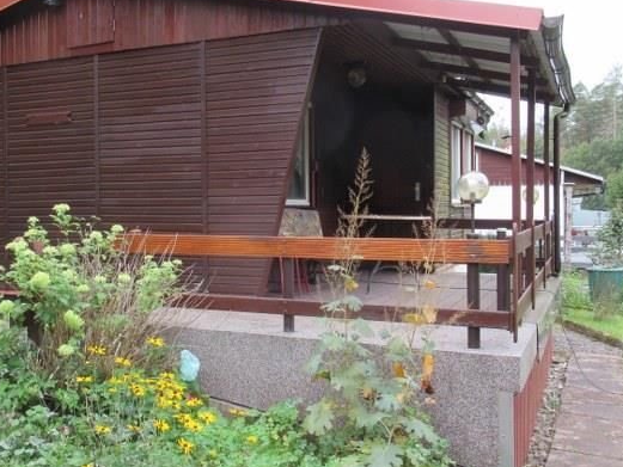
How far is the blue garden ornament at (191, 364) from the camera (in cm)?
435.9
